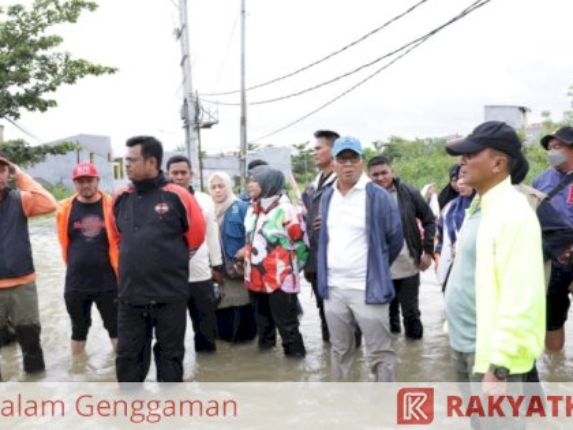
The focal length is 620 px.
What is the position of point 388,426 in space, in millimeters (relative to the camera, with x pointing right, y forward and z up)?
(633, 3835, -1316)

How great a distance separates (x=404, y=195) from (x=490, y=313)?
347 cm

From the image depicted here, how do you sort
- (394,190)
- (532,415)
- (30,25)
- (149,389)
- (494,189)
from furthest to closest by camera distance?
(30,25) > (394,190) > (149,389) > (532,415) > (494,189)

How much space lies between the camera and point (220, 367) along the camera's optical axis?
5.18 m

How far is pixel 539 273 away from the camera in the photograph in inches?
84.8

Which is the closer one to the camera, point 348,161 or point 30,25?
point 348,161

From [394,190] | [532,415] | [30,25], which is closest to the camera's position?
[532,415]

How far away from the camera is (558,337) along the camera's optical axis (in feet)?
16.9

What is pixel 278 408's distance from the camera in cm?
422

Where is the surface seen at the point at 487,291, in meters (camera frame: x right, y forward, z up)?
(0.73, 2.24, -0.28)

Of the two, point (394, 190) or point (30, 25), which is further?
point (30, 25)

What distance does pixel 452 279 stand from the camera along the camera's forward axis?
2795 mm

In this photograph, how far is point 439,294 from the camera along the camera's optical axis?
8327mm

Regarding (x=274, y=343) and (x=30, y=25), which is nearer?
(x=274, y=343)

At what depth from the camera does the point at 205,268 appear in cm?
543

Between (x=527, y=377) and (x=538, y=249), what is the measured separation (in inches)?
56.4

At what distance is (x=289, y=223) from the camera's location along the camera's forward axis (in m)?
5.25

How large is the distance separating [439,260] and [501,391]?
3.26 meters

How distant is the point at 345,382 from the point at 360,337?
4.42ft

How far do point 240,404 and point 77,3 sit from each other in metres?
19.8

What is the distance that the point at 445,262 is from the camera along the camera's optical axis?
5.01 meters

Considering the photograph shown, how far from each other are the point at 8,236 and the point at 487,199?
3712 mm

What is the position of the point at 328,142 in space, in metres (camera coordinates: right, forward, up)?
(0.36, 5.26, 0.62)
